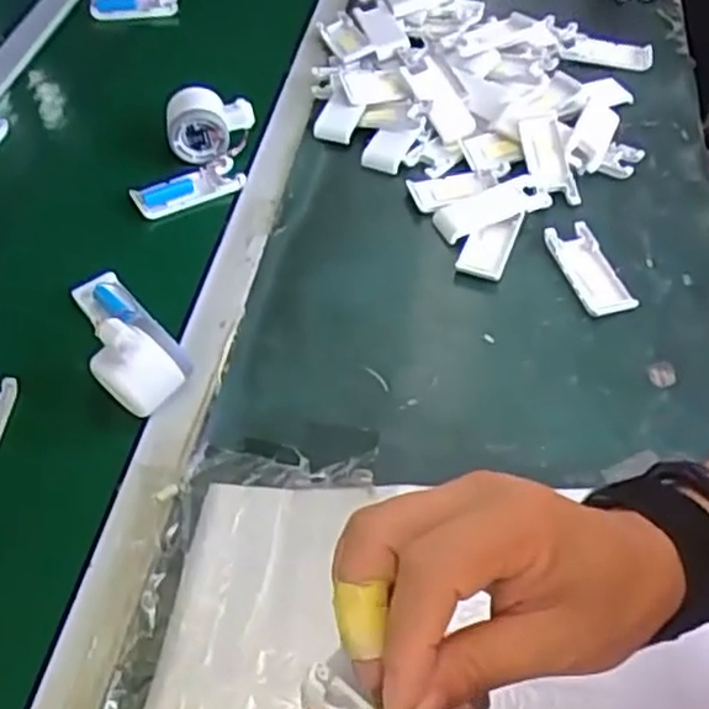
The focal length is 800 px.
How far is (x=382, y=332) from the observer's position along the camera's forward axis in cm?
66.5

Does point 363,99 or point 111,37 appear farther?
point 111,37

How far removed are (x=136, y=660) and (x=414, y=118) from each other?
1.834 feet

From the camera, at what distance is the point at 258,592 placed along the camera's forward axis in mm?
502

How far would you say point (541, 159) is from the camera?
77.0cm

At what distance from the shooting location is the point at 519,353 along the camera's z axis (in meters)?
0.651

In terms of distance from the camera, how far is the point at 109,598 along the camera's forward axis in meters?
0.509

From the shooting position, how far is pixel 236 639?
0.485m

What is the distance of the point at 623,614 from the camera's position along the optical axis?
26.5cm

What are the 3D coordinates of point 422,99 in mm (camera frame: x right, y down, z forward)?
(68, -256, 806)

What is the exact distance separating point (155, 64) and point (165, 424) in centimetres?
60.7

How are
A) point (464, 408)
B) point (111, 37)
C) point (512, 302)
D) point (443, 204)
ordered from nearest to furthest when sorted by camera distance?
point (464, 408) < point (512, 302) < point (443, 204) < point (111, 37)

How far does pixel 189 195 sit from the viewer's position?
0.750m

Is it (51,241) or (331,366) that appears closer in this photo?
(331,366)

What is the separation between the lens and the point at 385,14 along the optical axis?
895mm

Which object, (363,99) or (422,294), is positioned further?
(363,99)

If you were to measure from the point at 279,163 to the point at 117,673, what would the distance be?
0.504 meters

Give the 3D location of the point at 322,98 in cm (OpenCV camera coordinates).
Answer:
(-3.4, -27.0, 84.3)

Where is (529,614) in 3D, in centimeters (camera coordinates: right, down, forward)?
(5.6, 8.3, 25.9)

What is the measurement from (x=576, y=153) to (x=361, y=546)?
2.014ft

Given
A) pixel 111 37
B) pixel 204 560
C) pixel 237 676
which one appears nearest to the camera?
pixel 237 676

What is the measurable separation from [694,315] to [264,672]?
449 mm

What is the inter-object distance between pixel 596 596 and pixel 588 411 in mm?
372
